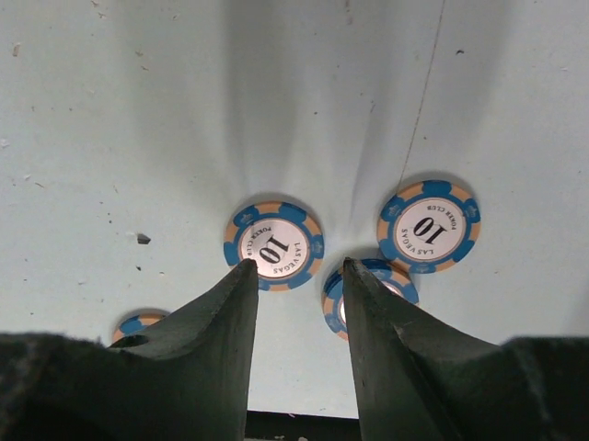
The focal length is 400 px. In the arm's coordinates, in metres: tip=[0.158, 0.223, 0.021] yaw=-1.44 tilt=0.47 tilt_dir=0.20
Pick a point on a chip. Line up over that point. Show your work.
Chip: at (429, 216)
Spot straight below the gripper: (301, 254)
Offset right in the image: about 0.050 m
Offset up in the image: about 0.018 m
Image right, in the arm's axes = (cos(yaw), sin(yaw)) = (cos(-1.44), sin(-1.44)) = (0.130, -0.991)
Image up, in the arm's axes = (-sin(yaw), cos(yaw)) = (0.991, 0.130)
Move = offset right * image right + offset up * image up = 0.050 * (0.130, -0.991) + 0.018 * (0.991, 0.130) = (0.024, -0.047) m
Target = tip + move = (0.158, 0.223) + (0.024, -0.047) = (0.182, 0.176) m
Distance to move = sqrt(0.024^2 + (-0.047)^2) = 0.053 m
Already lined up (within 0.02 m)? 0.053 >= 0.02, so no
